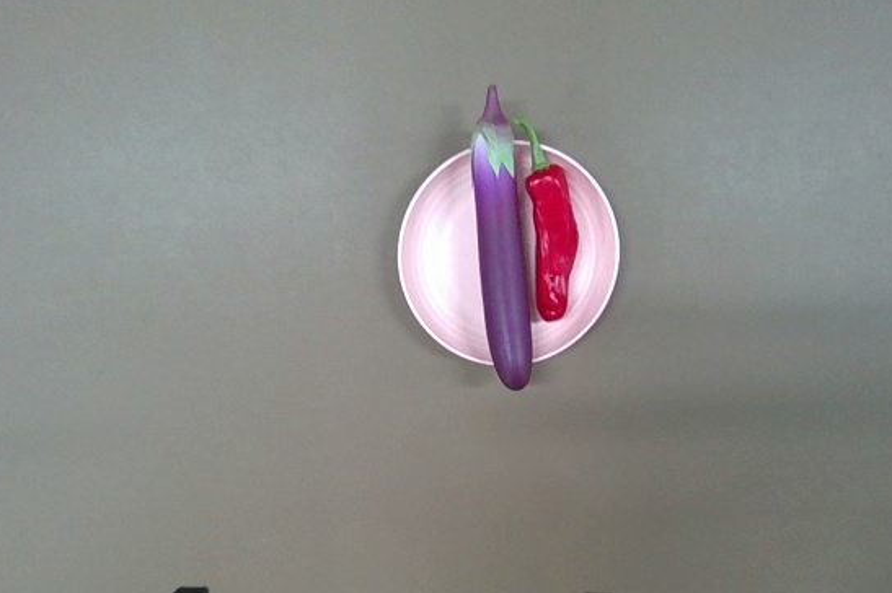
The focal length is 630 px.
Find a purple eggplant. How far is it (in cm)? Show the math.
Location: (503, 258)
Edge pixels: (488, 89), (512, 387)
Size in pixels = √((512 - 488)² + (387 - 89)²) = 299 px
Actual size ≈ 25.0 cm
Distance from the camera = focal length × actual size / size in pixels = 630 × 25.0 / 299 = 52.7 cm
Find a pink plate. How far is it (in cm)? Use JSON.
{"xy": [437, 233], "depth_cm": 57.6}
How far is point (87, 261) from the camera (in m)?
0.590
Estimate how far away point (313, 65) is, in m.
0.550
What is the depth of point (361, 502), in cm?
65.0
